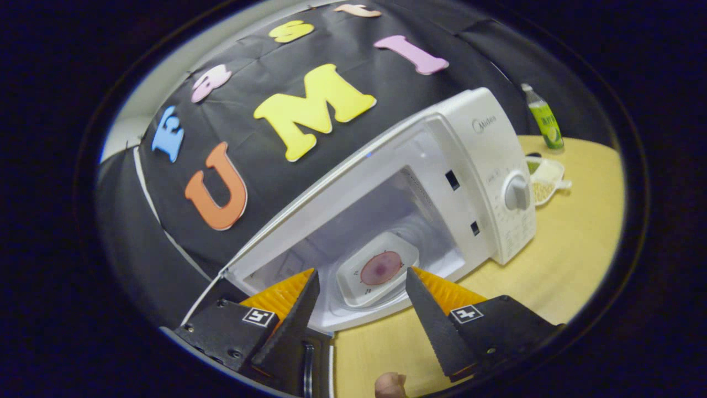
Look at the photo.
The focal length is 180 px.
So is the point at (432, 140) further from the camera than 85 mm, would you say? Yes.
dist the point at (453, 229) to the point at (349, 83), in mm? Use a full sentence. Taking depth into account, the point at (453, 229) and the point at (349, 83) are 498 mm apart.
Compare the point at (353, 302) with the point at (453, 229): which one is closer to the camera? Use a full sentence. Comparing the point at (353, 302) and the point at (453, 229), the smaller distance from the camera belongs to the point at (453, 229).
